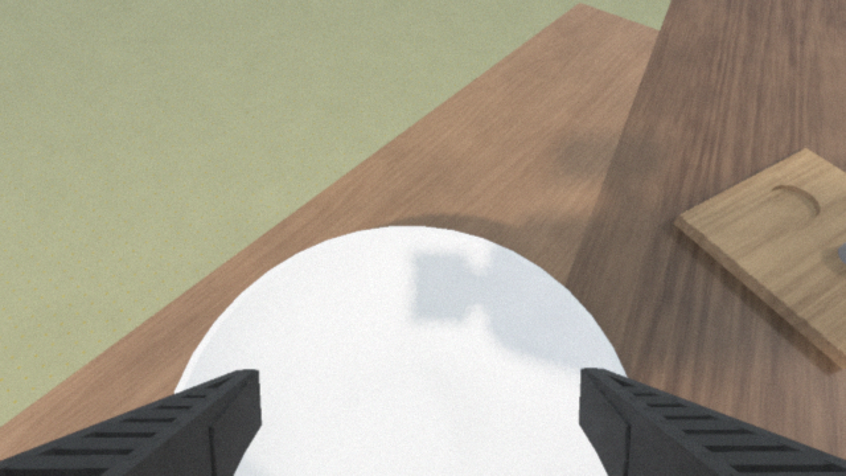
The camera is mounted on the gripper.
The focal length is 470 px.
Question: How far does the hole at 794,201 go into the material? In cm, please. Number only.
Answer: 0.4

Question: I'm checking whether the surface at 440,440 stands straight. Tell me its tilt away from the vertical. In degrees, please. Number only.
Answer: 90

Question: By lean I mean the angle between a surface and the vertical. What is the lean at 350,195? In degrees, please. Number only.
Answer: 90

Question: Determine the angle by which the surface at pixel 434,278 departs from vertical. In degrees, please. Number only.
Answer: 42

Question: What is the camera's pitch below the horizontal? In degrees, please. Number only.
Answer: 52

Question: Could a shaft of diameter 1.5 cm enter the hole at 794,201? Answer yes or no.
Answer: Yes.

